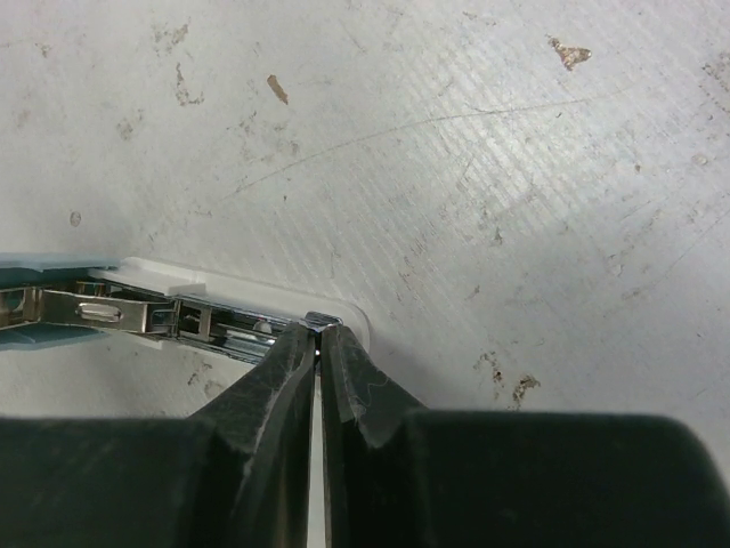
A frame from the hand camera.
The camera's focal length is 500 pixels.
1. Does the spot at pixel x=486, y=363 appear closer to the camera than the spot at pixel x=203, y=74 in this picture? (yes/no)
yes
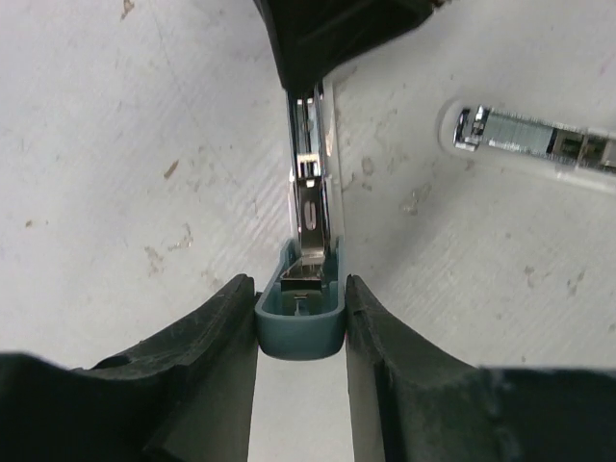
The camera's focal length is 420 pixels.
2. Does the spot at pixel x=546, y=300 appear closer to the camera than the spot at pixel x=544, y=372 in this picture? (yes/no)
no
